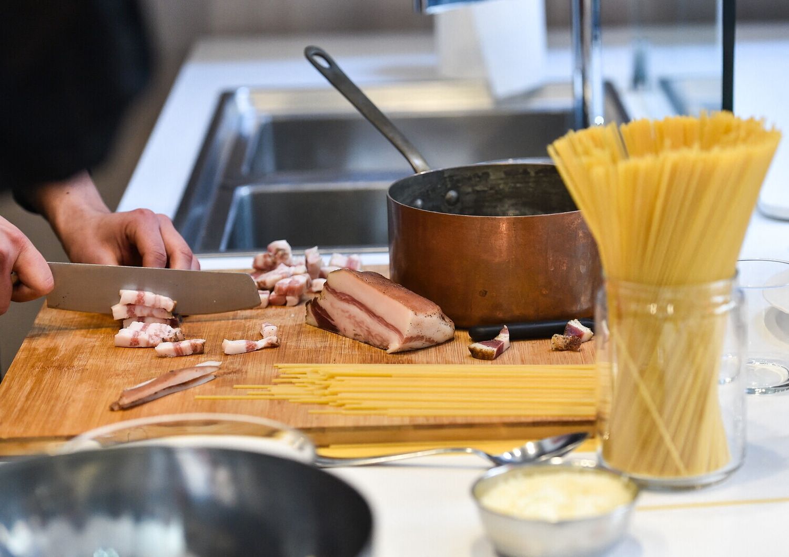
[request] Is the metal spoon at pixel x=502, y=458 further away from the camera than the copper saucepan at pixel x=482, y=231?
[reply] no
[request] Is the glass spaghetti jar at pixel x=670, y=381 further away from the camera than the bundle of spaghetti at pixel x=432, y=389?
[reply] no
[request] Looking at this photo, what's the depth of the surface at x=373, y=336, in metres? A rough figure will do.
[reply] 0.93
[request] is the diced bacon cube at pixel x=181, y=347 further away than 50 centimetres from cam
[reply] yes
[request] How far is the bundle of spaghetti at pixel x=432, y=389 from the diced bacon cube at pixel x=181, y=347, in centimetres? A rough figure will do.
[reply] 18
